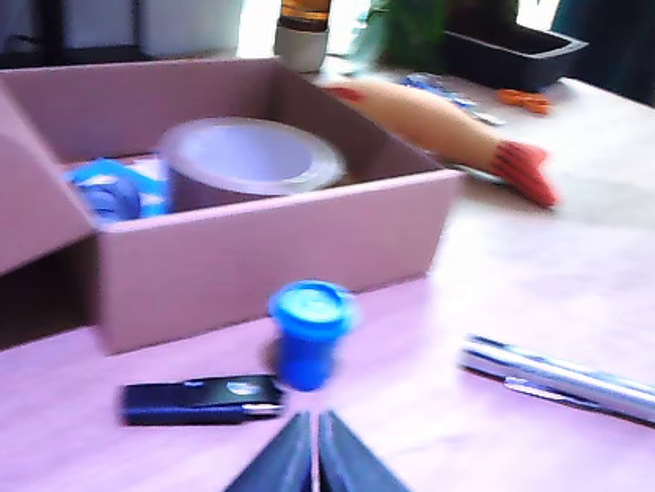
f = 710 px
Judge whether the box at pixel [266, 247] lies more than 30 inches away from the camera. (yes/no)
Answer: no
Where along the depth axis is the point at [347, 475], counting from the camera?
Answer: That's 4.0 inches.
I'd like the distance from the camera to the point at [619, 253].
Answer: About 19.4 inches.
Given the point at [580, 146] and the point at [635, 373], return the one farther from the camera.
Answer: The point at [580, 146] is farther.
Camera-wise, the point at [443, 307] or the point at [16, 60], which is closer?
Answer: The point at [443, 307], it seems.
